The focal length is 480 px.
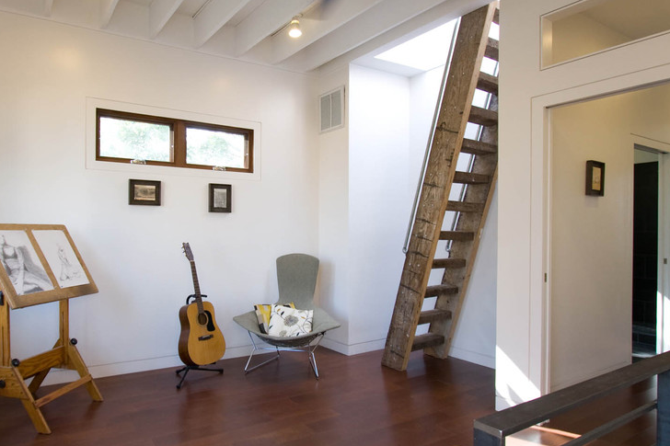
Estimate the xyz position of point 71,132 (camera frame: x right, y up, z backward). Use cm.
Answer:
(-216, 74, -391)

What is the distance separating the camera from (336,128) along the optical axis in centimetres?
505

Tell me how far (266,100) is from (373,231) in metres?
1.74

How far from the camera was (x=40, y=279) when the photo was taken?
125 inches

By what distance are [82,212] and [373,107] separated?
2.97 metres

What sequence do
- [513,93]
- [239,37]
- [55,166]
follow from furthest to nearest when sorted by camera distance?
[239,37] → [55,166] → [513,93]

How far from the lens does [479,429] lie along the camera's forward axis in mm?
814

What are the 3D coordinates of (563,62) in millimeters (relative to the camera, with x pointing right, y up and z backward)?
(1378, 967, -2981)

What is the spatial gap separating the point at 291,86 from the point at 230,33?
0.82 metres

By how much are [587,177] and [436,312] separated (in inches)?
69.4

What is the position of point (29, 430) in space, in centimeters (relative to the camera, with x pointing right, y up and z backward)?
(-190, -129, -293)

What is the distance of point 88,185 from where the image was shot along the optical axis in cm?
397

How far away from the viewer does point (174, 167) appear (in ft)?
14.4

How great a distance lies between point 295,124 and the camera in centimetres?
516

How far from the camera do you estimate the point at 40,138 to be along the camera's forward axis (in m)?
3.78

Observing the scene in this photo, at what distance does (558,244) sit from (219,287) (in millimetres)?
2942

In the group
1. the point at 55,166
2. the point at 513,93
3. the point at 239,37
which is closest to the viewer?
the point at 513,93

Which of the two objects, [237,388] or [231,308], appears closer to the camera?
[237,388]

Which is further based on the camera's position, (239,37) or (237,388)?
(239,37)

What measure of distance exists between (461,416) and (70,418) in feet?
8.55

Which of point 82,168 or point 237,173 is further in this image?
point 237,173

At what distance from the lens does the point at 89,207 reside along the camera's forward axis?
397cm

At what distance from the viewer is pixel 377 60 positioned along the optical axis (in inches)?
193
